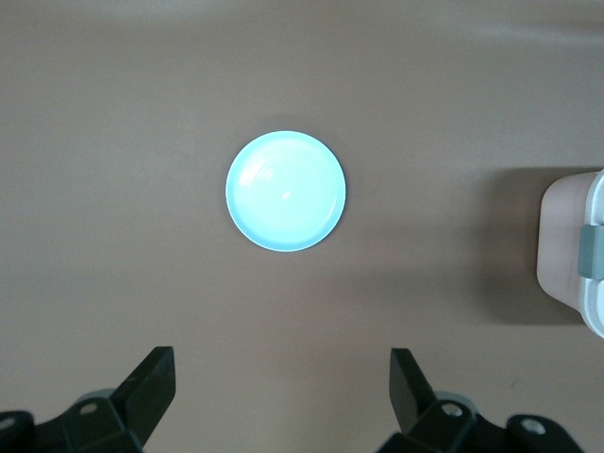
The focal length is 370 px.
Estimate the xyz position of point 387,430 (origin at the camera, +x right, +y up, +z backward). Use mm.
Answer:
(141, -343, -623)

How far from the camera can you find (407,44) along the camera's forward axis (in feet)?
1.838

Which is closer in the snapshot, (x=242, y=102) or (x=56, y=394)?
(x=242, y=102)

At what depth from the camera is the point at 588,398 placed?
61.5 centimetres

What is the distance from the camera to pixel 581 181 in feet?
1.600

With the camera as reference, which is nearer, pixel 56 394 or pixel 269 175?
pixel 269 175

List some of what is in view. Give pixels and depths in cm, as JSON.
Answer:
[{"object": "blue plate", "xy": [286, 192], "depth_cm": 57.9}]

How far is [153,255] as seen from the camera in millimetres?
596

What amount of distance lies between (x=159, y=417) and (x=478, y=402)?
2.084ft

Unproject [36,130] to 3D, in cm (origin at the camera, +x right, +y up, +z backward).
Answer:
(-42.8, 15.9, -57.8)

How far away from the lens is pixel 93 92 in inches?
22.48

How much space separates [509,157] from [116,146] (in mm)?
624

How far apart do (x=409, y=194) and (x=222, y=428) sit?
0.506 meters

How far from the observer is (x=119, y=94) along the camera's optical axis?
571 millimetres

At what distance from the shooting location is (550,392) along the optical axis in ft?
2.015

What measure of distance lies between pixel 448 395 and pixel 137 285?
0.555 m

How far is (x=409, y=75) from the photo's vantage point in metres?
0.565
